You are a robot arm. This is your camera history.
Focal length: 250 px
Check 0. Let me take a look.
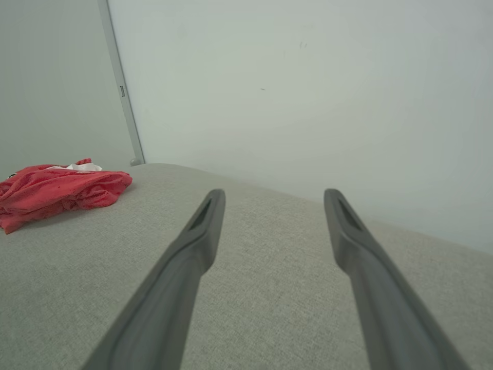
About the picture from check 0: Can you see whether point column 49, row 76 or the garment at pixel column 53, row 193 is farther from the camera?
Point column 49, row 76

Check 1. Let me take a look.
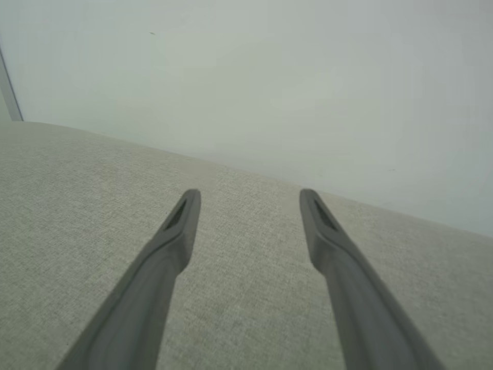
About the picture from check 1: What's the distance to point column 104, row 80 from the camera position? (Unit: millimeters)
~607 mm

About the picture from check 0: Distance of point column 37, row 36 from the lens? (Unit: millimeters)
~728 mm

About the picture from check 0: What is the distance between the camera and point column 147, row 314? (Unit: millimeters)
~62 mm

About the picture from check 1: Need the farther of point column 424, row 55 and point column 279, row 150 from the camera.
Point column 279, row 150

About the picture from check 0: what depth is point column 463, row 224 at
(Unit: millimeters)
~422 mm

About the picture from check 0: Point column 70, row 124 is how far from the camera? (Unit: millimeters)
~852 mm

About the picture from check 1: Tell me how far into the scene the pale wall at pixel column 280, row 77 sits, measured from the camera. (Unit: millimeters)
~434 mm

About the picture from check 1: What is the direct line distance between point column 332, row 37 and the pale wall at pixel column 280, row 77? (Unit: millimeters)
~100 mm

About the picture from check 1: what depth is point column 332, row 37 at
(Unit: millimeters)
~378 mm

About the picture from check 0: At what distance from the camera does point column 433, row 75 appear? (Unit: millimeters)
~379 mm

